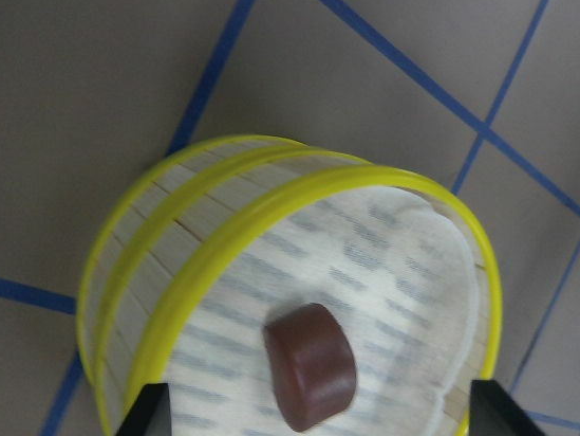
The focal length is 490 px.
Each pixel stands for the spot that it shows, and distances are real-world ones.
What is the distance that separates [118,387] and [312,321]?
0.092 metres

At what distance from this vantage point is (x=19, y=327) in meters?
0.272

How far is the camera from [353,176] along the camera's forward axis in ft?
0.694

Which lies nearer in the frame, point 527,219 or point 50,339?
point 50,339

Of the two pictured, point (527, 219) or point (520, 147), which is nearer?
point (520, 147)

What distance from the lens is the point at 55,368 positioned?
28.9cm

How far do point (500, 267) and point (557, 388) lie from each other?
253mm

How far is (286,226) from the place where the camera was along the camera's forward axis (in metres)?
0.242

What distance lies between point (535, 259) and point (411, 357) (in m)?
0.280

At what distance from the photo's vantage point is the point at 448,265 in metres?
0.301

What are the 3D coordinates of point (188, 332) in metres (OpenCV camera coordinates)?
(-0.048, 0.054, 0.229)

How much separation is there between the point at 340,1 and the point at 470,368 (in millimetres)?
250

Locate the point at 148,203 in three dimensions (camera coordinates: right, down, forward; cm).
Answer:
(-7.4, -0.7, 25.4)

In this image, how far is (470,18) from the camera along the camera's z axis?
385 millimetres

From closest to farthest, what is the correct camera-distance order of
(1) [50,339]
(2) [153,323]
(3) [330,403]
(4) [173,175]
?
(2) [153,323] → (3) [330,403] → (4) [173,175] → (1) [50,339]

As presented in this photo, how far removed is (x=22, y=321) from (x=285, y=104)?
0.205 m

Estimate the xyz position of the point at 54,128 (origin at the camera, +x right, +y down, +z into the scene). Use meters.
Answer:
(-0.124, -0.047, 0.255)

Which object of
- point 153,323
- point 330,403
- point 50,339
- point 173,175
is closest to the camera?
point 153,323

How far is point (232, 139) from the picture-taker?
0.962 ft

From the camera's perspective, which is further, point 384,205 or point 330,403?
point 384,205

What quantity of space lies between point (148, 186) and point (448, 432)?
0.781 feet

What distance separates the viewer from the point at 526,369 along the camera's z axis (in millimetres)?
578

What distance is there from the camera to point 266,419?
10.52 inches
